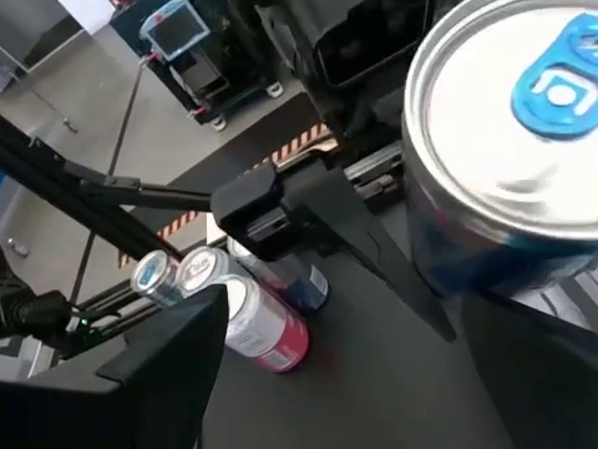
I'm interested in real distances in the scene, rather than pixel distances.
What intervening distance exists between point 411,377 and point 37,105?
18.417 feet

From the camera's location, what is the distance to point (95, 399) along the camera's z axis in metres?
0.050

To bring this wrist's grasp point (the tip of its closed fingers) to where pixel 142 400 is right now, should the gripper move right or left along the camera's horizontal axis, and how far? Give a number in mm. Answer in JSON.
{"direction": "left", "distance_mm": 37}

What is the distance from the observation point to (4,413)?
0.121ft

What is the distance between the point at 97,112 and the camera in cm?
404.9

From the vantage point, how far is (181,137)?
2.911 metres

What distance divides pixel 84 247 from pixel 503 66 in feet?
10.456

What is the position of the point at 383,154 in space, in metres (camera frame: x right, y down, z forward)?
(0.038, -0.031, 0.179)

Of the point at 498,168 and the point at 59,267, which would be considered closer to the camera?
the point at 498,168

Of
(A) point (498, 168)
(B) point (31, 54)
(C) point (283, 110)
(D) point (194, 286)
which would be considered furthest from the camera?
(B) point (31, 54)

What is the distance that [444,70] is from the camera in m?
0.078

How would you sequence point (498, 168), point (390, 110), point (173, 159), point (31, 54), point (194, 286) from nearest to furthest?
1. point (498, 168)
2. point (390, 110)
3. point (194, 286)
4. point (173, 159)
5. point (31, 54)

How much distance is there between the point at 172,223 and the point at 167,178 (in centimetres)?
42.8

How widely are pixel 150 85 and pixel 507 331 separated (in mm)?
4312

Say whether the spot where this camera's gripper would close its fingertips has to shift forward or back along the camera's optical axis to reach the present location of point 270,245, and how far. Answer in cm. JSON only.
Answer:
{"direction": "forward", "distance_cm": 8.5}

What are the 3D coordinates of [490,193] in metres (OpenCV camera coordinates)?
(0.034, -0.005, 0.070)

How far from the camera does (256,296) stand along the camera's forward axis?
1.241ft

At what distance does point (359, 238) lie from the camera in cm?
15.1

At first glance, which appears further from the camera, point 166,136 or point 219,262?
point 166,136

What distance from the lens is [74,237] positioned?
9.913ft

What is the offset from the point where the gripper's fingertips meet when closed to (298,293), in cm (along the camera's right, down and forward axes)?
(-1.3, 5.6, 33.2)

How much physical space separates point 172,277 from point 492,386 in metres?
0.402

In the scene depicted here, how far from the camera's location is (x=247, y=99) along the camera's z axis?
2729mm

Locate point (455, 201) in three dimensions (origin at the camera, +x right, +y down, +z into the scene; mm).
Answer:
(29, -4, 73)

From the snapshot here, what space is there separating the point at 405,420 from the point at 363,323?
10.7 centimetres

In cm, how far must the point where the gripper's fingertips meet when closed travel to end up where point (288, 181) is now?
7.3

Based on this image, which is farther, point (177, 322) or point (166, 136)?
point (166, 136)
